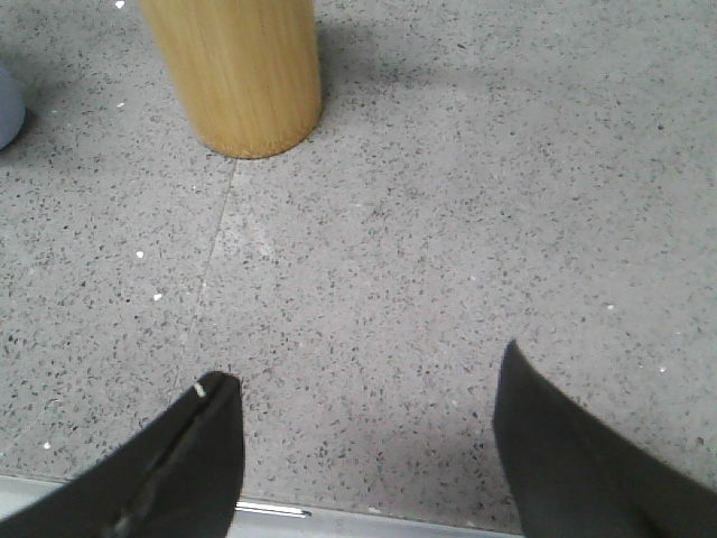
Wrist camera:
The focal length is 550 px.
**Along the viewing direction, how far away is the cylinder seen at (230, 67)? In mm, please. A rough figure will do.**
259

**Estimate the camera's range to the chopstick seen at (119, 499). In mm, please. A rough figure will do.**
No chopstick visible.

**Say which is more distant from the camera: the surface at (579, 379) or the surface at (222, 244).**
surface at (222, 244)

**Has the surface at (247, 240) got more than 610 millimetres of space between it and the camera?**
No.

